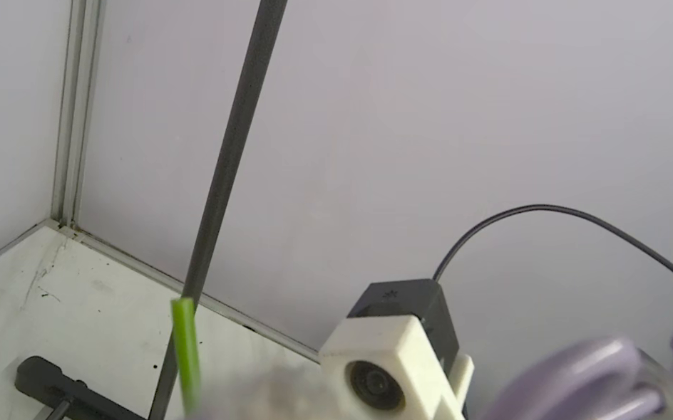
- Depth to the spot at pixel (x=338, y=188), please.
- 25.5 inches.
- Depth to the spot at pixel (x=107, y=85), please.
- 25.3 inches.
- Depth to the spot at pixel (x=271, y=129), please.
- 24.8 inches.
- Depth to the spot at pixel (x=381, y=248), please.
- 26.6 inches.
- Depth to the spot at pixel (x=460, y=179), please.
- 24.3 inches.
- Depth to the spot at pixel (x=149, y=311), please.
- 25.0 inches.
